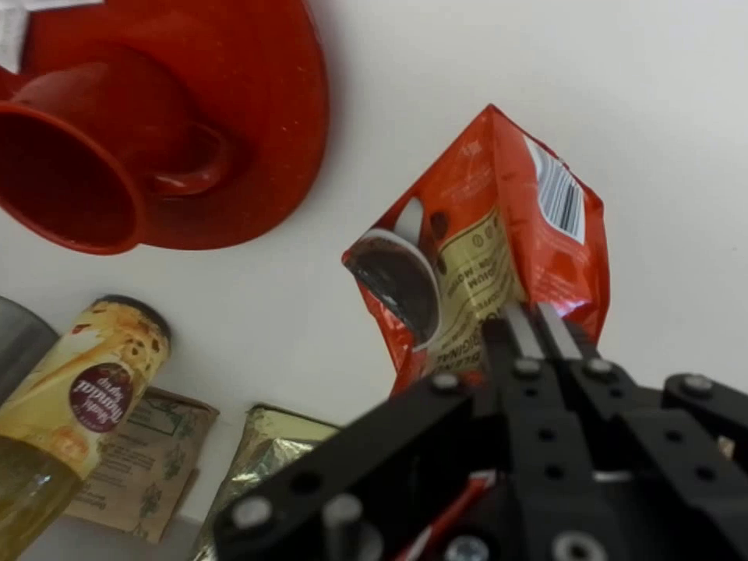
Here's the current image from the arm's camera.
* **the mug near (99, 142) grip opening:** 113 mm
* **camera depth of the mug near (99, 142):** 266 mm
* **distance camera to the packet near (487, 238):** 175 mm
